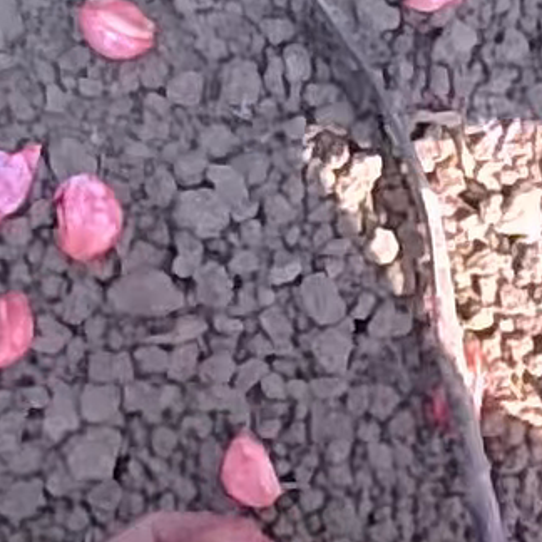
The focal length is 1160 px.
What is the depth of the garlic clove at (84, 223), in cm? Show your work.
Endpoints: (89, 174), (89, 263)
True size ≈ 3.3 cm
Apparent size = 263 − 174 = 89 px
Distance = focal length × true size / apparent size = 1160 × 3.3 / 89 = 43.0 cm
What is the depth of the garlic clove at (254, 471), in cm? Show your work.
Endpoints: (237, 434), (271, 507)
True size ≈ 3.0 cm
Apparent size = √((271 − 237)² + (507 − 434)²) = 81 px
Distance = focal length × true size / apparent size = 1160 × 3.0 / 81 = 43.0 cm
